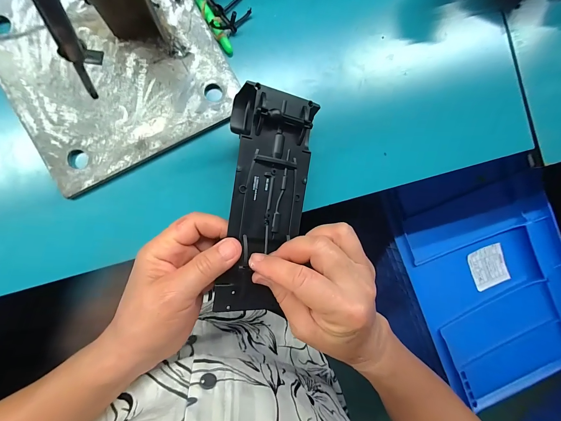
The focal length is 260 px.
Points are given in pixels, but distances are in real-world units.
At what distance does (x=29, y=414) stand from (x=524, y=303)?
27.71 inches

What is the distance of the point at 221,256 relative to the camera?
0.21 meters

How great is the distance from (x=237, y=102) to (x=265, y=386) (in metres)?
0.24

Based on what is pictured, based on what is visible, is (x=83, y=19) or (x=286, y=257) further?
(x=83, y=19)

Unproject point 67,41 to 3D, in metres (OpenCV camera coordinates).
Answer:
(-0.117, -0.093, 0.145)

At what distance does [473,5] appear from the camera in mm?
306

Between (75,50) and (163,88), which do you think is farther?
(163,88)

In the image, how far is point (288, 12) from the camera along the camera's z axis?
0.972ft

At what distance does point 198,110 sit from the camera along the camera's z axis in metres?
0.26

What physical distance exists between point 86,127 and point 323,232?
0.795ft

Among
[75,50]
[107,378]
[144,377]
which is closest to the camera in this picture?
[75,50]

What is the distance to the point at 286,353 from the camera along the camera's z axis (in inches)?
14.19

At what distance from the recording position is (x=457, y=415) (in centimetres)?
26.2

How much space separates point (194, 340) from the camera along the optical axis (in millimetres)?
307

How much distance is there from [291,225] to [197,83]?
6.66 inches

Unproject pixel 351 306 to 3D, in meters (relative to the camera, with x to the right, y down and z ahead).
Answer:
(0.049, 0.066, 0.183)

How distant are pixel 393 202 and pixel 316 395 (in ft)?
1.06

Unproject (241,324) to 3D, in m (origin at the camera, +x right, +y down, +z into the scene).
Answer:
(-0.049, 0.143, 0.333)

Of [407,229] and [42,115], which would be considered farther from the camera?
[407,229]

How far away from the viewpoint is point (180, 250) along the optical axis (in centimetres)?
21.5

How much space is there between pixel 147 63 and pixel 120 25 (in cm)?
3.6

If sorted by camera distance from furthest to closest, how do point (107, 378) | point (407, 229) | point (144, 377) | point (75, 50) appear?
point (407, 229) → point (144, 377) → point (107, 378) → point (75, 50)

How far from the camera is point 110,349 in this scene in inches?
7.43
